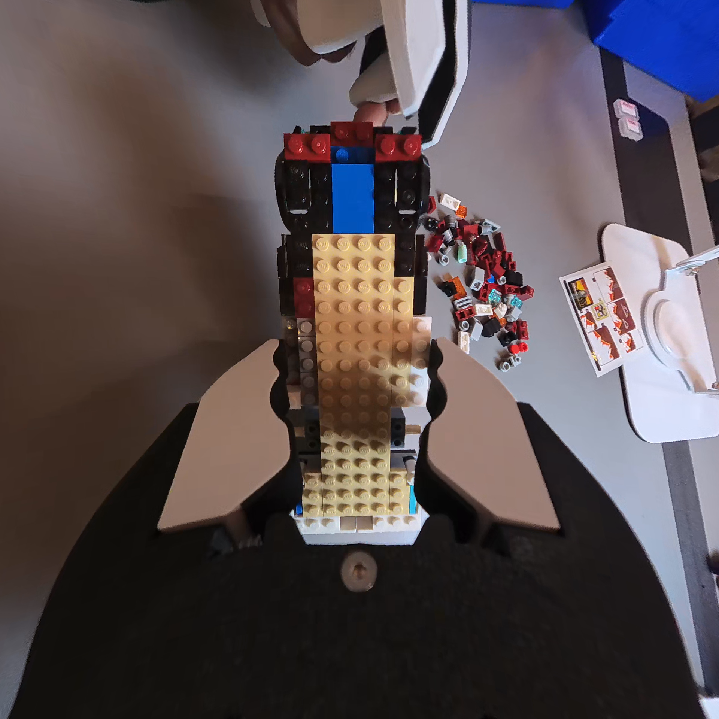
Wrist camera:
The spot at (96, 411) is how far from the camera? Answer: 141 millimetres
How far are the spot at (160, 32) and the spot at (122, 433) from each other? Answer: 233 millimetres
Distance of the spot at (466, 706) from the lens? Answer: 37 millimetres
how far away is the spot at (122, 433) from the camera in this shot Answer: 144 millimetres
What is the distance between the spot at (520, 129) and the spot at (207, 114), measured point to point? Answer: 282 millimetres
